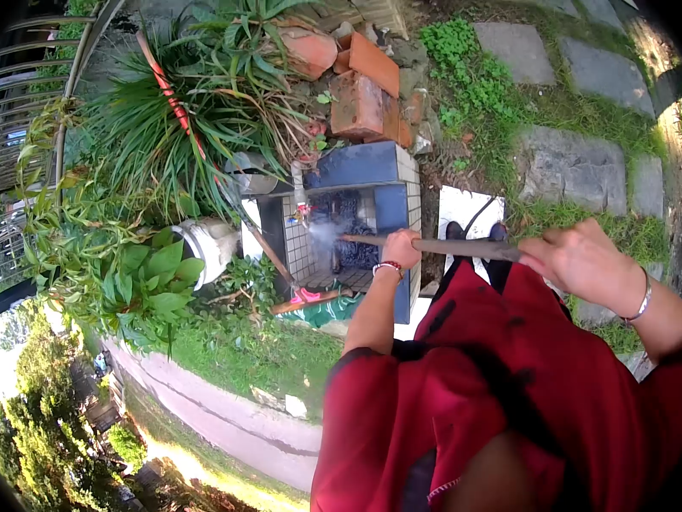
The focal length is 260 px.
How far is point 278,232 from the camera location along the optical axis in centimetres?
112.7

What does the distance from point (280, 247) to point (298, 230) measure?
0.14 m

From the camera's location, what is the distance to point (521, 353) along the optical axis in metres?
0.20

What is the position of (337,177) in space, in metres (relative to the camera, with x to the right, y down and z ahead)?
(-0.009, -0.233, 0.759)

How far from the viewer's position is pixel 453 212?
1.24 metres

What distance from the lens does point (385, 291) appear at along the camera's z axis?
466 mm

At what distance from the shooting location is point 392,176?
697 millimetres

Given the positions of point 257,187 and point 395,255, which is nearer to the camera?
point 395,255

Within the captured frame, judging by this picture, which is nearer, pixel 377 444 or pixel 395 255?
pixel 377 444

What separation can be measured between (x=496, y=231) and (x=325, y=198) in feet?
3.02

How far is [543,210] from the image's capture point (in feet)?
3.62

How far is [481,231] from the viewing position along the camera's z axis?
1223mm

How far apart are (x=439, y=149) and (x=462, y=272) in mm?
660

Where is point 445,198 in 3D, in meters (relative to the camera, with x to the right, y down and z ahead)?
(0.535, -0.293, 1.245)

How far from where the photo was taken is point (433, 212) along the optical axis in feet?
4.14

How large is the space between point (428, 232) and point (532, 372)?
45.29 inches

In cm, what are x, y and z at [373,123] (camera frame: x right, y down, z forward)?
(9.9, -39.2, 70.4)

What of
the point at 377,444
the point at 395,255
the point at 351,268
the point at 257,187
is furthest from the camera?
the point at 351,268

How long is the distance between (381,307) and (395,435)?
0.889 ft

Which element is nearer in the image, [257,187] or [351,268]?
[257,187]

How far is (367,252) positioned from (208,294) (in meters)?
0.80

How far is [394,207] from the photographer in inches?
33.82

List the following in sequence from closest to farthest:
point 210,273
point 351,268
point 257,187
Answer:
1. point 257,187
2. point 210,273
3. point 351,268
